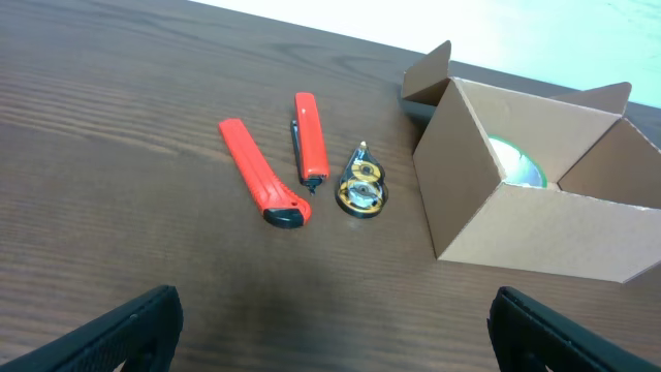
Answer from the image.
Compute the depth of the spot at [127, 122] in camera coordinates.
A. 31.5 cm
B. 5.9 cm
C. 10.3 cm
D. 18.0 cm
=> A
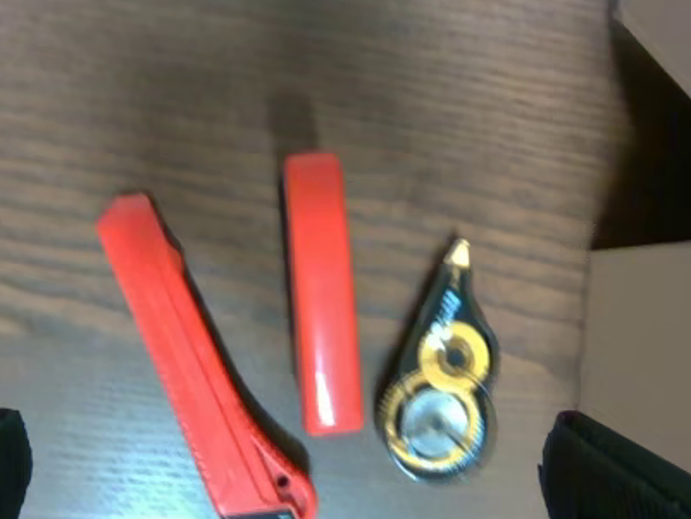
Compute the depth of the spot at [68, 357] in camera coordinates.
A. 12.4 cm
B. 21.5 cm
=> B
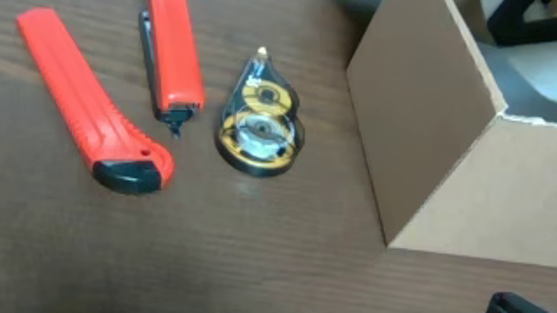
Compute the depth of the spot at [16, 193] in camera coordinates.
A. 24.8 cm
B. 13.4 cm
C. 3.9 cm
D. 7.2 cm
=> A
